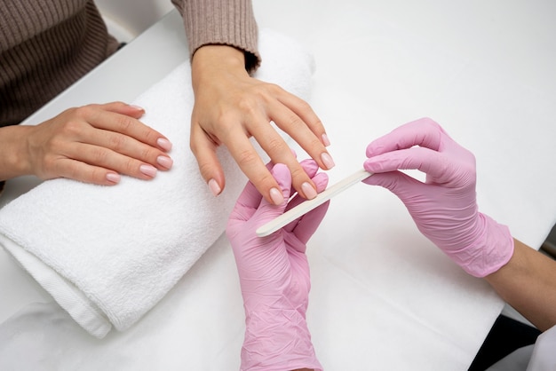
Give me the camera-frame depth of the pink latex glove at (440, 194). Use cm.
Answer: It's about 50.9 cm away.
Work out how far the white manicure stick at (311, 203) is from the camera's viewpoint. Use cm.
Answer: Looks like 46.0 cm.
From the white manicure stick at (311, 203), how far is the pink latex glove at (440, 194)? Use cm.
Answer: Best guess: 14.2 cm.
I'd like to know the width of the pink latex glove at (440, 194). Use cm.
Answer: roughly 8.1 cm
